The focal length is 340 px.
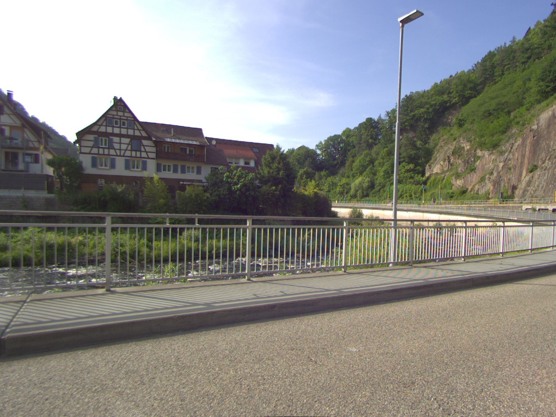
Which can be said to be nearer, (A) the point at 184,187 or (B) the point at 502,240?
(B) the point at 502,240

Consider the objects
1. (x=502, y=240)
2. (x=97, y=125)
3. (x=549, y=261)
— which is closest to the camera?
(x=549, y=261)

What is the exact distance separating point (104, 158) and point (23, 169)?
895 cm

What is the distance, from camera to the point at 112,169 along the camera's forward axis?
4625 cm

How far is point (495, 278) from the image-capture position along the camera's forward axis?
27.5 ft

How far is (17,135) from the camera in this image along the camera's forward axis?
140 ft

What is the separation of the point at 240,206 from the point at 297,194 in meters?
10.1

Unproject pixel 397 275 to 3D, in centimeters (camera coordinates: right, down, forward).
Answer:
(256, 138, 721)

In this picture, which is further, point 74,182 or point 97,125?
point 97,125

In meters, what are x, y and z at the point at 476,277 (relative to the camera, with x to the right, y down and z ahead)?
(4.75, 1.59, 7.93)

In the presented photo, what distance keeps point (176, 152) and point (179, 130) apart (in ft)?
13.9

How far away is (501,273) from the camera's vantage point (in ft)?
28.1

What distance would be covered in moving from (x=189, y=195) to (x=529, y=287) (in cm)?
4036

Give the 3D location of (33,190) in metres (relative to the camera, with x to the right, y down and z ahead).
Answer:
(-27.24, -1.87, 39.71)

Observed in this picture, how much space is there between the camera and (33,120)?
4795 cm

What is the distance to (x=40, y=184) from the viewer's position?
131ft

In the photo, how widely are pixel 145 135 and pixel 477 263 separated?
153 ft

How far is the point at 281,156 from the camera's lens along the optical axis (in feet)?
171

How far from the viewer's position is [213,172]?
47.8 meters

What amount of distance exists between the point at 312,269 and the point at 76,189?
41.6 m

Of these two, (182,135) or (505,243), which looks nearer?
(505,243)

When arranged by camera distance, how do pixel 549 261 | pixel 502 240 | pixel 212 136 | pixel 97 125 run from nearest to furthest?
pixel 549 261
pixel 502 240
pixel 97 125
pixel 212 136

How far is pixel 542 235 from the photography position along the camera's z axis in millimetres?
13962
